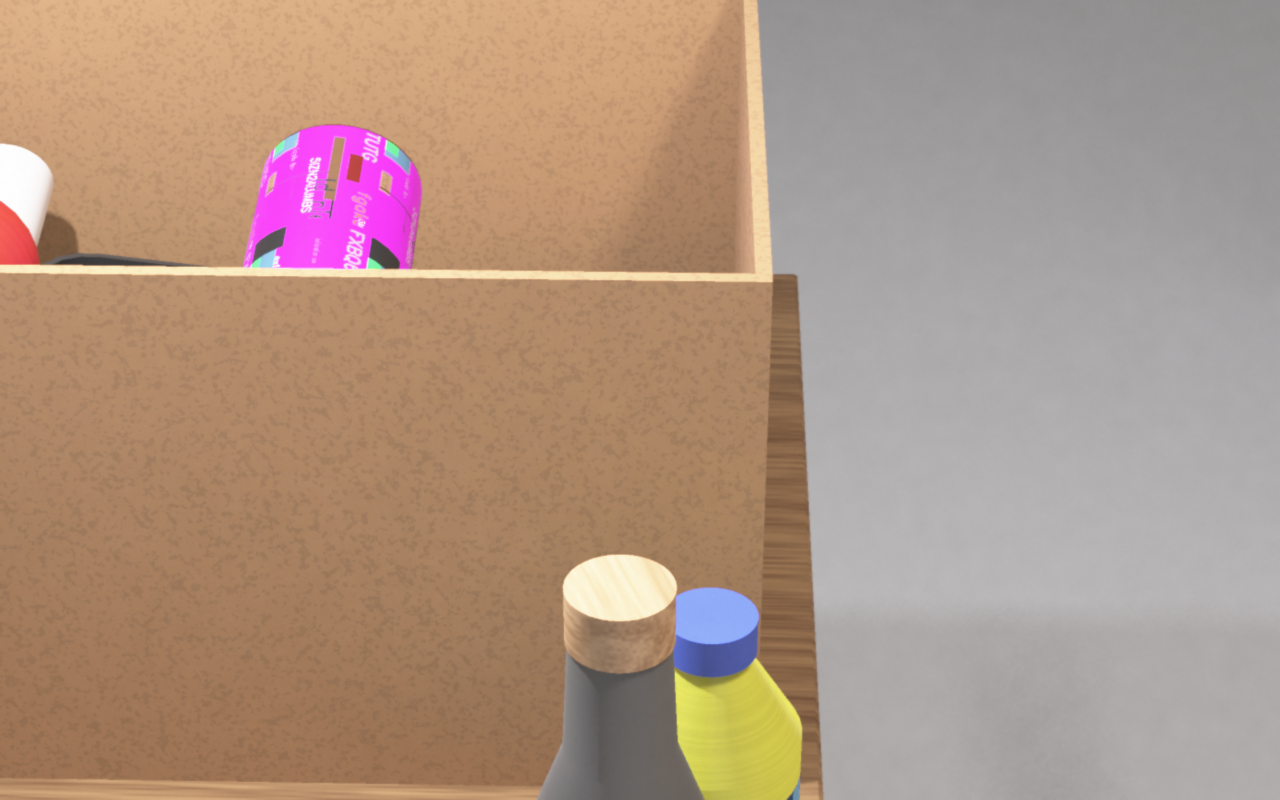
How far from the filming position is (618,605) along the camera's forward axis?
626 millimetres

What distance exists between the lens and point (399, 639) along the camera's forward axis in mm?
883

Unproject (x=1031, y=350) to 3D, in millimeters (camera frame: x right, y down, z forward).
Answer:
(451, -57, 2759)

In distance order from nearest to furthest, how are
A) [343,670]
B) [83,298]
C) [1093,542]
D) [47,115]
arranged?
[83,298]
[343,670]
[47,115]
[1093,542]

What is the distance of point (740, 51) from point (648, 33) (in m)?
0.042

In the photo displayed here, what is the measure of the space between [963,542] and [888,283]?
1.813 ft

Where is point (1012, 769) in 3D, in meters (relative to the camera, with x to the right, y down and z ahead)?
(0.330, 0.327, 2.121)

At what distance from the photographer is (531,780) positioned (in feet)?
3.005

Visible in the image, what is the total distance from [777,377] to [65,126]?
36.0cm

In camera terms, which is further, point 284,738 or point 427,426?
point 284,738

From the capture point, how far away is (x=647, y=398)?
0.827 meters

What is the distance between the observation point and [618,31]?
107.2 centimetres

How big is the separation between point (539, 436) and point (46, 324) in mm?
173

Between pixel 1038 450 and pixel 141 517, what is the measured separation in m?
1.821

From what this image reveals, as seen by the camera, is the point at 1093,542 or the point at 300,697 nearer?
the point at 300,697

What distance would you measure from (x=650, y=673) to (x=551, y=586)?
23.8cm

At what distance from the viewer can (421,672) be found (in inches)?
35.06

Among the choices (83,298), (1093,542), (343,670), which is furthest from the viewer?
(1093,542)

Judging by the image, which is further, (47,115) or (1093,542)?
(1093,542)

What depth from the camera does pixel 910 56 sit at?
3496mm

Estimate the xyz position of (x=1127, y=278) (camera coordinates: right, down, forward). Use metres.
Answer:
(0.592, -0.147, 2.910)

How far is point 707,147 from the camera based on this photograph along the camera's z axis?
1101 mm

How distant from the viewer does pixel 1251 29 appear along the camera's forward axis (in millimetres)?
3587
